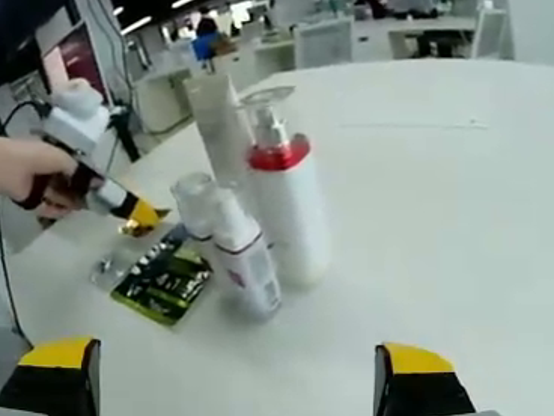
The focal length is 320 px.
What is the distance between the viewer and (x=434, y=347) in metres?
0.194

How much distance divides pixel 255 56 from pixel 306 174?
101.59 inches

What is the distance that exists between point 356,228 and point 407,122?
11.66 inches

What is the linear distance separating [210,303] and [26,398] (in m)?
0.232

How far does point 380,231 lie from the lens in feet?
1.025

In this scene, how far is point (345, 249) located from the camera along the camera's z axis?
0.998 ft

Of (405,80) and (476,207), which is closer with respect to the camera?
(476,207)

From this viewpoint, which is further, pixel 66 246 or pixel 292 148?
pixel 66 246

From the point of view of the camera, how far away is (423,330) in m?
0.209

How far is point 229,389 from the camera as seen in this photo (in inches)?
7.99

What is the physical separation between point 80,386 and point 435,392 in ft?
0.335

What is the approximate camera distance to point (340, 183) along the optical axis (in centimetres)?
40.6

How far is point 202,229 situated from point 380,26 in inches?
109.21

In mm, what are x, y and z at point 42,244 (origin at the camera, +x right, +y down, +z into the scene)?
(-423, 73, 462)

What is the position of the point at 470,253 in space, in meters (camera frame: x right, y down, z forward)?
(0.182, 0.043, 0.254)

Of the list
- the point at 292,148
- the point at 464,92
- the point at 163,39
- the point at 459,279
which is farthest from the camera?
the point at 163,39

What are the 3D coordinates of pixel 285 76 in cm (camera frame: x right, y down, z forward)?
(4.3, -48.7, 111.0)

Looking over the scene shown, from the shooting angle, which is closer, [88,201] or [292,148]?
[292,148]

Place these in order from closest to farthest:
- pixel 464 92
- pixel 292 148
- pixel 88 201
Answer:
pixel 292 148, pixel 88 201, pixel 464 92

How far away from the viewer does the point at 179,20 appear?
4.595 metres

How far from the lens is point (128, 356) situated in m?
0.240

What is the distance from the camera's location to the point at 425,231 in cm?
29.5

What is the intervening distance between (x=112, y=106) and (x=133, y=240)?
412mm
